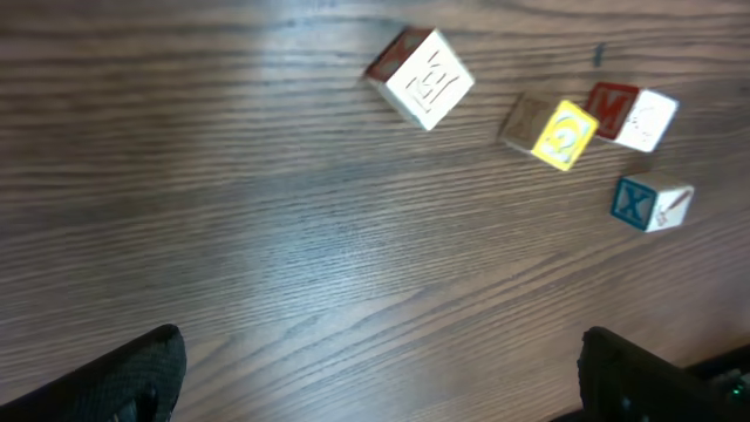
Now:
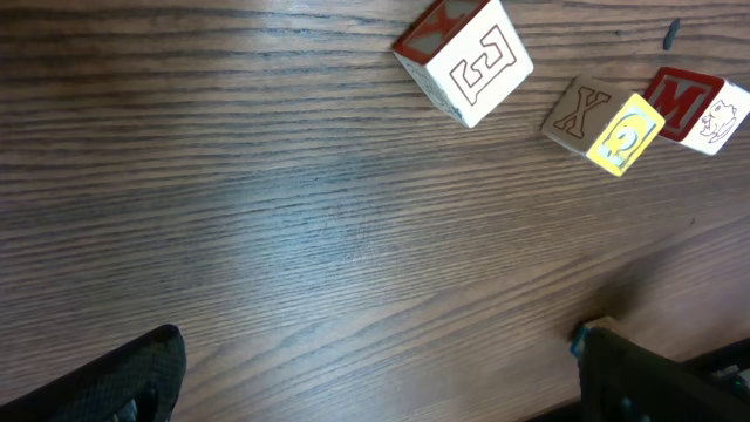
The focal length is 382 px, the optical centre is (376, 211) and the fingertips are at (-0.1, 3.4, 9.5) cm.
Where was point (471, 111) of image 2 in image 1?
[427, 117]
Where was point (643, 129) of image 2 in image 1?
[580, 130]
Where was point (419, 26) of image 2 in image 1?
[384, 57]
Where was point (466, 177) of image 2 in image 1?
[439, 179]
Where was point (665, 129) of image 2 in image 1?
[602, 131]
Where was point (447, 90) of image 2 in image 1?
[405, 101]
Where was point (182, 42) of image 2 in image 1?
[204, 76]
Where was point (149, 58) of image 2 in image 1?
[179, 89]
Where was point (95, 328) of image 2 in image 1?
[127, 315]
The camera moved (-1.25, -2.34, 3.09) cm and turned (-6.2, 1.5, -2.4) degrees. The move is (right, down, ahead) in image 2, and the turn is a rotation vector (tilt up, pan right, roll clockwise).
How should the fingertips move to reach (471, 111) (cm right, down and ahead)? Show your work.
In image 1: (427, 117)
Lens distortion: small
With the camera's turn undone = (427, 117) rotated by (6.2, -1.5, 2.4) degrees = (423, 74)
Shift in x = 423 - 471 = -48 px
Pixels from centre = 423 - 376 = 47 px
Depth = (focal length * move right - pixels from centre * move ahead) / shift = (382 * (-1.25) - 47 * 3.09) / (-48) = (-477.5 - 145.23) / (-48) = -622.73 / (-48) = 13.0 cm
Right of the camera = (x - centre x) * depth / focal length = (471 - 376) * 13.0 / 382 = 3.2 cm
Down from the camera = (y - centre y) * depth / focal length = (111 - 211) * 13.0 / 382 = -3.4 cm
From the fingertips = (right, down, depth) - fingertips = (3.2, -3.4, 13.0) - (-0.1, 3.4, 9.5) = (3.3, -6.8, 3.5) cm
Between the fingers? no
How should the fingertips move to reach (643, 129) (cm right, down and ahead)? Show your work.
In image 1: (580, 130)
Lens distortion: small
With the camera's turn undone = (580, 130) rotated by (6.2, -1.5, 2.4) degrees = (577, 96)
Shift in x = 577 - 643 = -66 px
Pixels from centre = 577 - 376 = 201 px
Depth = (focal length * move right - pixels from centre * move ahead) / shift = (382 * (-1.25) - 201 * 3.09) / (-66) = (-477.5 - 621.09) / (-66) = -1098.59 / (-66) = 16.6 cm
Right of the camera ≈ 11.8 cm
Down from the camera ≈ -3.7 cm
From the fingertips = (right, down, depth) - fingertips = (11.8, -3.7, 16.6) - (-0.1, 3.4, 9.5) = (11.9, -7.1, 7.1) cm
Between the fingers? no
